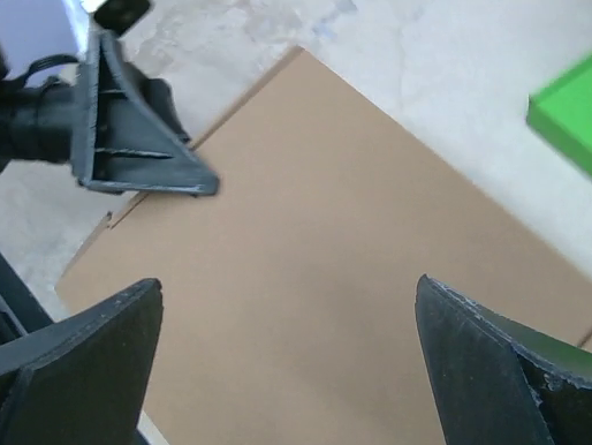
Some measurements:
farther from camera: the point at (418,408) or the point at (53,391)? Answer in a sentence. Answer: Depth comparison of the point at (418,408) and the point at (53,391): the farther is the point at (418,408).
farther from camera: the point at (486,155) or the point at (227,135)? Answer in a sentence. Answer: Depth comparison of the point at (486,155) and the point at (227,135): the farther is the point at (486,155).
farther from camera: the point at (310,194) or the point at (562,17)? Answer in a sentence. Answer: Depth comparison of the point at (310,194) and the point at (562,17): the farther is the point at (562,17).
